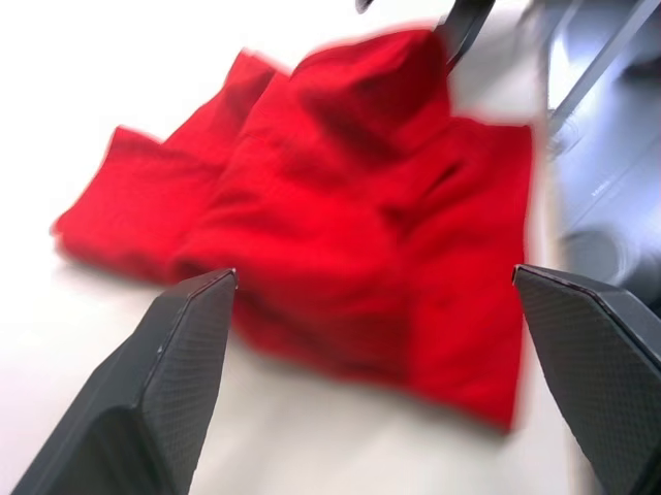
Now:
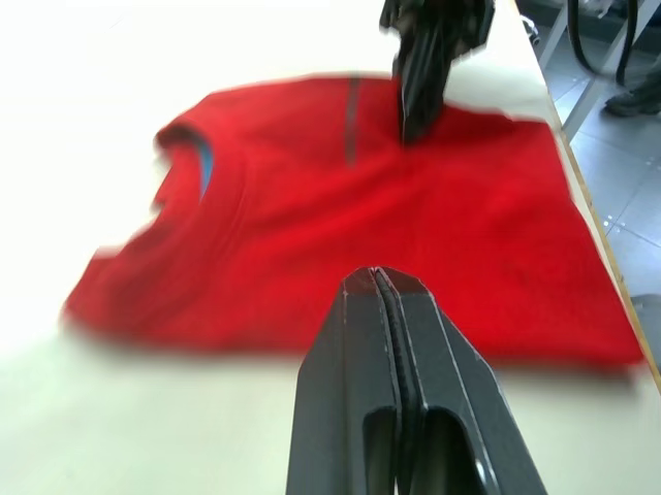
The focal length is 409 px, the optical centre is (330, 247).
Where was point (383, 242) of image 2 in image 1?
hidden
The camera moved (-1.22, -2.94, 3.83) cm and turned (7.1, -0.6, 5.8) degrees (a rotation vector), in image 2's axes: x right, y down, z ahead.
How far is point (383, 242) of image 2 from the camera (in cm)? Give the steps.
Same point in image 1: hidden, so can't triangulate
Estimated depth ~ 18.2 cm
